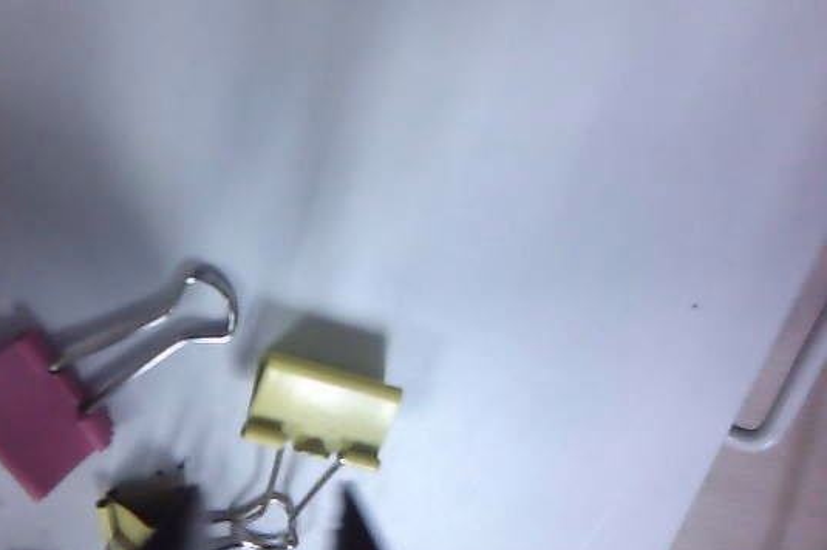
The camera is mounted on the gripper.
- If the image were rotated by four quarter turns, would the pink clip at (x=31, y=413) sit on the left or right?
- left
- In a left-right mirrored copy of the photo, which side of the yellow clip at (x=322, y=410) is the pink clip at (x=31, y=413) on, right or left?
- right
